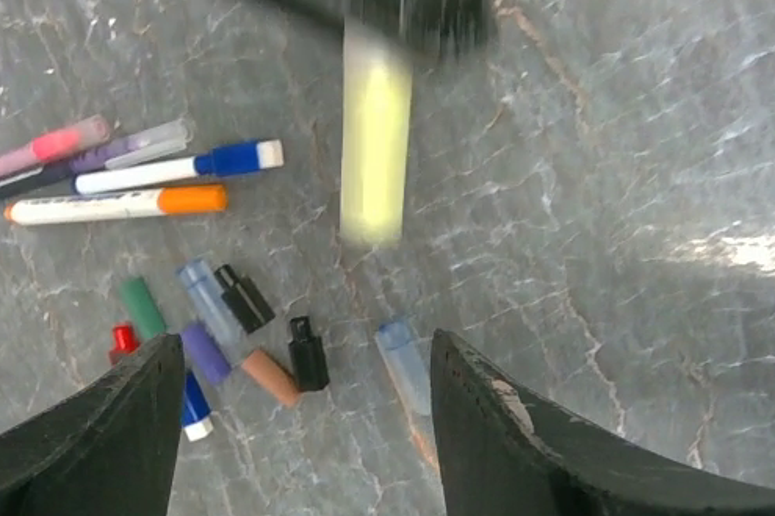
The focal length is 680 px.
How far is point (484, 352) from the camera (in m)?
0.288
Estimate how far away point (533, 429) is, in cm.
9.0
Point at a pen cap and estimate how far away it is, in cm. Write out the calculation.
Pixel: (241, 294)
Endpoints: (221, 268), (262, 325)
Apparent size = √((262 − 221)² + (325 − 268)²) = 70 px
Actual size ≈ 3.2 cm
Depth = focal length × actual size ÷ apparent size = 680 × 3.2 ÷ 70 = 31.1 cm
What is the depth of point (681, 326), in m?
0.261
